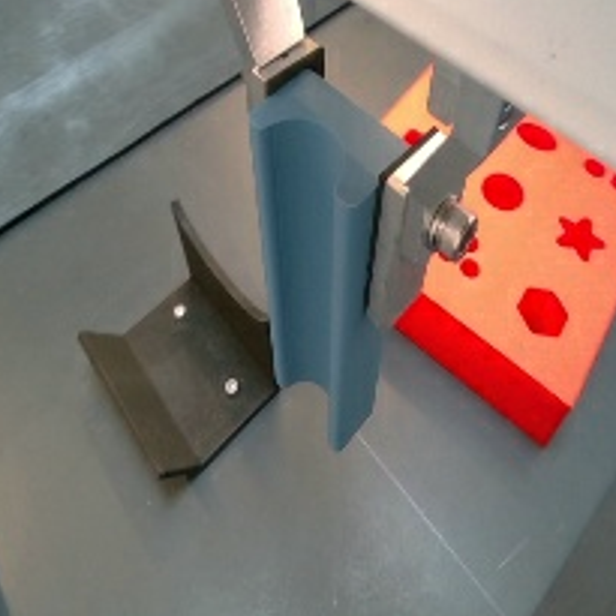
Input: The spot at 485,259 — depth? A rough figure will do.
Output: 0.37 metres
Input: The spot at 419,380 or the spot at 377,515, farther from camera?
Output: the spot at 419,380
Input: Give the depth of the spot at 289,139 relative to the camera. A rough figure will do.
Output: 0.13 metres
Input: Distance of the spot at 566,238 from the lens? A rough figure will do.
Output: 0.37 metres
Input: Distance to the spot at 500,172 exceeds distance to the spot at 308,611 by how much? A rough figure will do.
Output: 0.11 metres
